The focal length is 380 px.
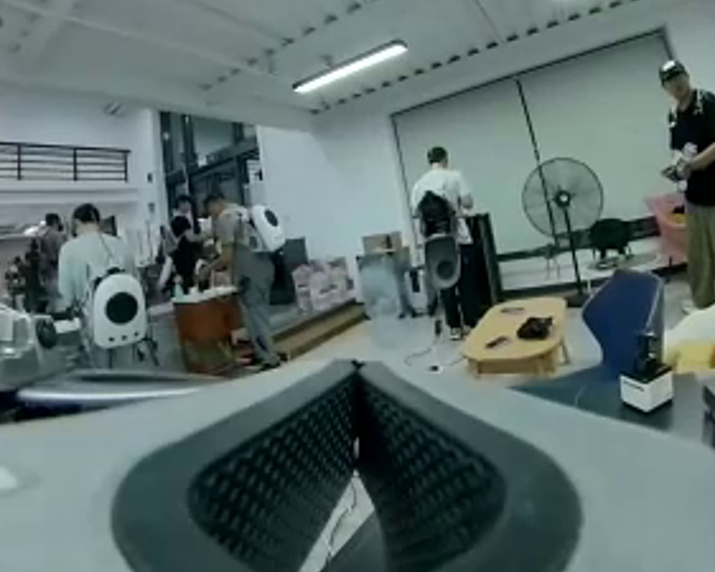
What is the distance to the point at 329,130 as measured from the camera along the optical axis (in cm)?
509.1

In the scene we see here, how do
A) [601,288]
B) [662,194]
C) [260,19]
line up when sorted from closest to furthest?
[601,288] → [260,19] → [662,194]

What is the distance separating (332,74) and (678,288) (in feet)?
12.322

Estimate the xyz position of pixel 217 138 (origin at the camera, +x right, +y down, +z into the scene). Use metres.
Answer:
(-1.917, -1.917, 4.760)

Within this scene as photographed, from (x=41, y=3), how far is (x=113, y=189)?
3.351 metres

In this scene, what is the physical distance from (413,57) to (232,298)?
129.24 inches

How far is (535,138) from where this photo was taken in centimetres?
404.2

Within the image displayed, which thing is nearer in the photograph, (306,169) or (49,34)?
(49,34)

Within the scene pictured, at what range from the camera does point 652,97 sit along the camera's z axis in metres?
3.234

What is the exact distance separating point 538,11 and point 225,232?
3794 millimetres

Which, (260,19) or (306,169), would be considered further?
(306,169)

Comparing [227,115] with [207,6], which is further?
[227,115]

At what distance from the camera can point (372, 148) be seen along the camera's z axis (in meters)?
4.808

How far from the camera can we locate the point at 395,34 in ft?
10.520

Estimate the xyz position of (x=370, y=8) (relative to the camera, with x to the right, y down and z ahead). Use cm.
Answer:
(10.1, -220.5, 256.4)

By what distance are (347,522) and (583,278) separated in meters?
3.236

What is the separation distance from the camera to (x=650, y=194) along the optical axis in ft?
11.689

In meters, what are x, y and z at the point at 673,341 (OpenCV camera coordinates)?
(1.604, 0.378, 1.722)

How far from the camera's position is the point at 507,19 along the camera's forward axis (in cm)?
313.2

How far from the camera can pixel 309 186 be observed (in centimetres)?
534.7

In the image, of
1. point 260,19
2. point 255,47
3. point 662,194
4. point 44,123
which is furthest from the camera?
point 44,123

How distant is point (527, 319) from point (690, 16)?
3.942 metres

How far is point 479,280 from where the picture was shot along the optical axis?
363.4 cm
